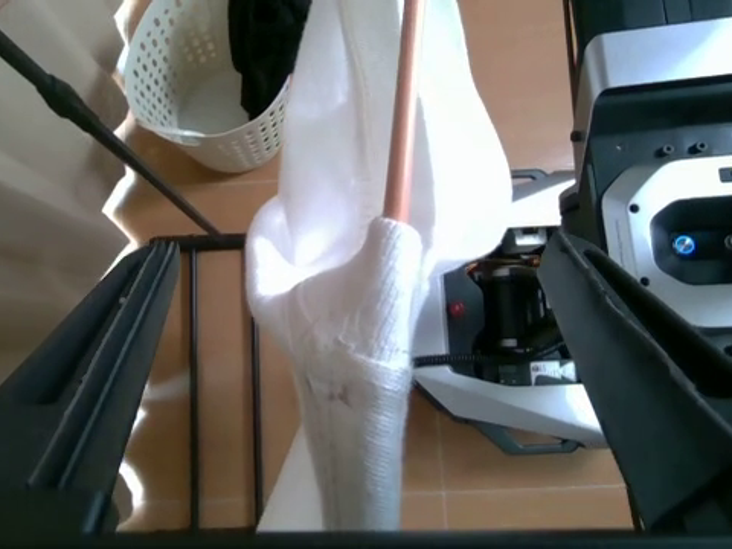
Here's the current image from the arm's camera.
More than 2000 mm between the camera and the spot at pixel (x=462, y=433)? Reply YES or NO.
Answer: NO
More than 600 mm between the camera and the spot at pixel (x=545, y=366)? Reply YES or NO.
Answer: YES
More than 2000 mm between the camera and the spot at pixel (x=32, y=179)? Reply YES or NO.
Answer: NO
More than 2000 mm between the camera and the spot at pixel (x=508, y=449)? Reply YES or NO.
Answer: NO
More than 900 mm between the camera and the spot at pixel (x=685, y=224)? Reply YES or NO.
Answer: NO
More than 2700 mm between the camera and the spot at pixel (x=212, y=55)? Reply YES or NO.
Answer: NO
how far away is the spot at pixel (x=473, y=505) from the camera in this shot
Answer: 1281 mm
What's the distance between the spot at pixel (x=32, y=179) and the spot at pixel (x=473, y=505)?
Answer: 1263 mm
